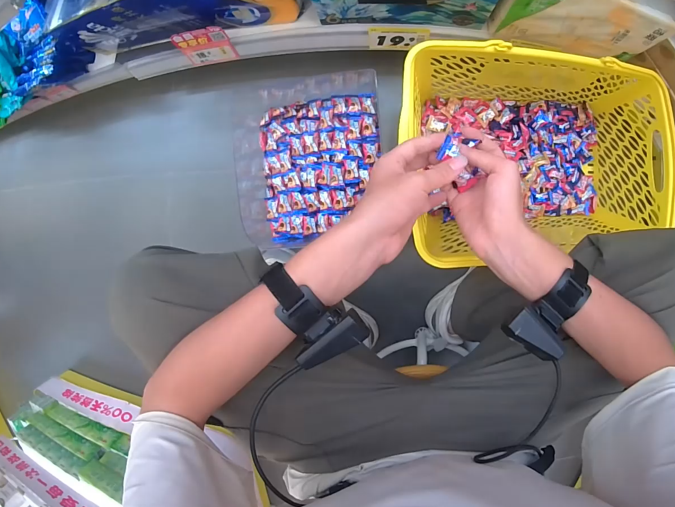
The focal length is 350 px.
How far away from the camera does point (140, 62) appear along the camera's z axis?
549mm

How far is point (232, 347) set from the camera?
0.267 meters

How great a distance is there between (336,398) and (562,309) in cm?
27.1

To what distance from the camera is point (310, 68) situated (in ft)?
2.022

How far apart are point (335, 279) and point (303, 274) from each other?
26mm

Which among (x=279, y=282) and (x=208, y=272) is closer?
(x=279, y=282)

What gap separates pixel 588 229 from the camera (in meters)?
0.512

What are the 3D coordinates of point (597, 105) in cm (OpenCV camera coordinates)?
(51.7, -29.6, 50.1)

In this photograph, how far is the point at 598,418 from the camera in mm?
254

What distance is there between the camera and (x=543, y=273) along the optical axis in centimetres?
28.0

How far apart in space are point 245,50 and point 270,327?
0.510 metres

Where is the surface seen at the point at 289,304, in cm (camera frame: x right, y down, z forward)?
(-3.9, 4.1, 27.9)

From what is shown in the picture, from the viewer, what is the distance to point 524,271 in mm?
291

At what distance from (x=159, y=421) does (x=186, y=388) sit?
0.042m

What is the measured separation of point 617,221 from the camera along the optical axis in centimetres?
49.5

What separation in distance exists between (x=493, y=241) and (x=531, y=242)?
0.037m

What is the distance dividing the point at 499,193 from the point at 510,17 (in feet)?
1.052

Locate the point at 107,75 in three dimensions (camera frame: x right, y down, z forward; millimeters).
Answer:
(-519, -386, 568)

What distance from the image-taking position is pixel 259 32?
50.6 centimetres
